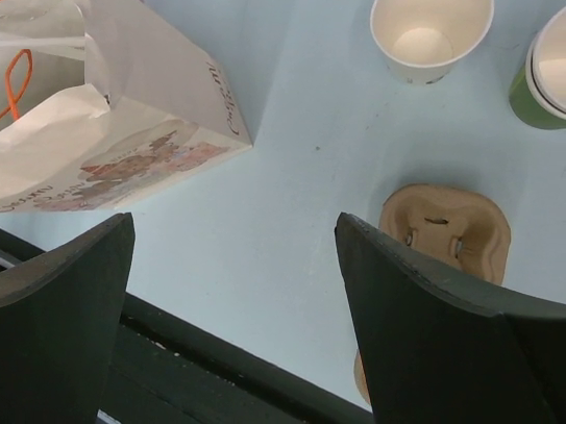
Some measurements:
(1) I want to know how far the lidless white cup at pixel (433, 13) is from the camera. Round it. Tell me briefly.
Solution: Roughly 0.38 m from the viewpoint.
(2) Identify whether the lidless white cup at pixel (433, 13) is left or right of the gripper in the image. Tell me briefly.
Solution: The answer is right.
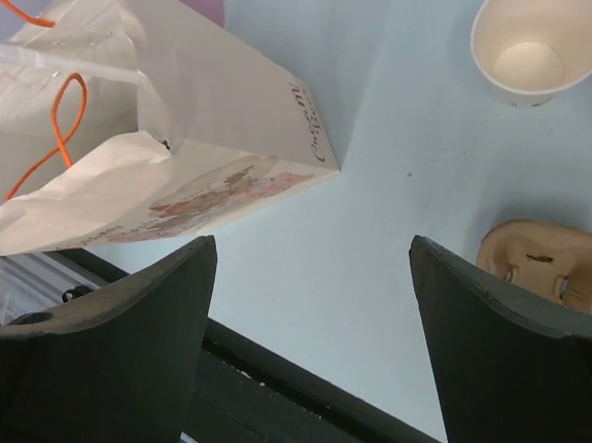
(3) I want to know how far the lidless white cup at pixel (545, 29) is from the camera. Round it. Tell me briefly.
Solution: Roughly 0.34 m from the viewpoint.
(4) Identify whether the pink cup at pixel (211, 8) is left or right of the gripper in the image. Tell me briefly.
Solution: The answer is left.
